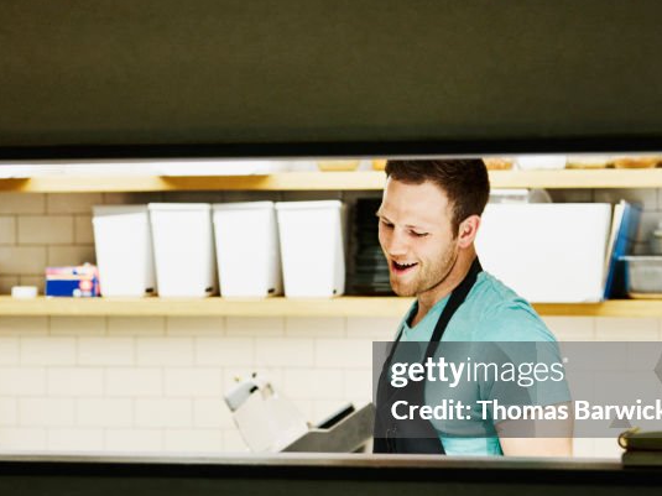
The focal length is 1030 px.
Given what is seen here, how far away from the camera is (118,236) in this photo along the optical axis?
3301 mm

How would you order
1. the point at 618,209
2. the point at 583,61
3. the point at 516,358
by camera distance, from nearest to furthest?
the point at 583,61, the point at 516,358, the point at 618,209

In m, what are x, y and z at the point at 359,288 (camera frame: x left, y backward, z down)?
(-0.09, -3.30, 0.13)

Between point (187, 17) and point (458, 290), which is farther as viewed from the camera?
point (458, 290)

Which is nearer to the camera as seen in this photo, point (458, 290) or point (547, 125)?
point (547, 125)

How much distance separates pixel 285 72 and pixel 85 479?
883 mm

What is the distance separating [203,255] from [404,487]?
1.47m

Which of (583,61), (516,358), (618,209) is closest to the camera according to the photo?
(583,61)

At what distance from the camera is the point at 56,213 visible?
3.55m

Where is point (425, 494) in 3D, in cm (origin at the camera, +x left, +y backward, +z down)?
(-18, -197, 47)

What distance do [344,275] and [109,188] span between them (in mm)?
794

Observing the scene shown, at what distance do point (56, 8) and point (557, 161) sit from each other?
1700 mm

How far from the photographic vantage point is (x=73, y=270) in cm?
339

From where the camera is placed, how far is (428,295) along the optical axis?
263 centimetres

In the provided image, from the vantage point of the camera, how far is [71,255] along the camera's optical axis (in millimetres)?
3543

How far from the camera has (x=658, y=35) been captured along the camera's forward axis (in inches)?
76.8

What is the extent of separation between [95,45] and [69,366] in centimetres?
185

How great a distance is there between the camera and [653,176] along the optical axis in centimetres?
320

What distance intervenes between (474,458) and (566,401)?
0.32m

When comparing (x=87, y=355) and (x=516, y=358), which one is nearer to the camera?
(x=516, y=358)

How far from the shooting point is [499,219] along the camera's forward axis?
3160 millimetres

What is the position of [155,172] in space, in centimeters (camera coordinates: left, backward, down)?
(55, -323, -24)

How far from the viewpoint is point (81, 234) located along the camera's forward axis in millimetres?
3544
